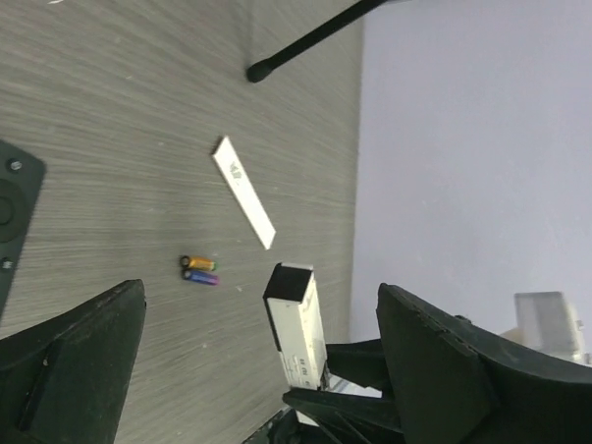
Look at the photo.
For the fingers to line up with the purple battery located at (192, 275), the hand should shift six centimetres left.
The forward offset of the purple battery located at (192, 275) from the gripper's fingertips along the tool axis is thirteen centimetres.
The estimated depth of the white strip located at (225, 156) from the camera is forty-one centimetres.
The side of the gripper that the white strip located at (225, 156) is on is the left.
